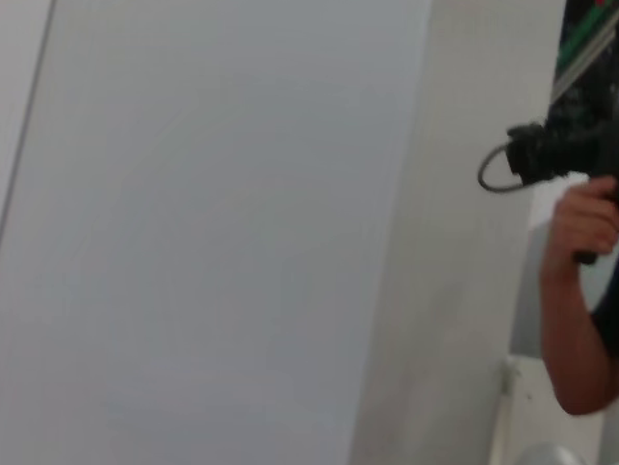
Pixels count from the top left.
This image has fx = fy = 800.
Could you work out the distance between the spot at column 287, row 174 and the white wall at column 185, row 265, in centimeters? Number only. 13.9
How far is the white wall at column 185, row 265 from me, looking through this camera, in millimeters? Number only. 794
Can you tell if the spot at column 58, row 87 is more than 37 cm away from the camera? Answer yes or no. Yes
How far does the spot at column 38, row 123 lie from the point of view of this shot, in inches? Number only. 31.7
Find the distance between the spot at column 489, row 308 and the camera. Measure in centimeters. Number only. 168.8
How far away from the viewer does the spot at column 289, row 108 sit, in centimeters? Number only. 82.8
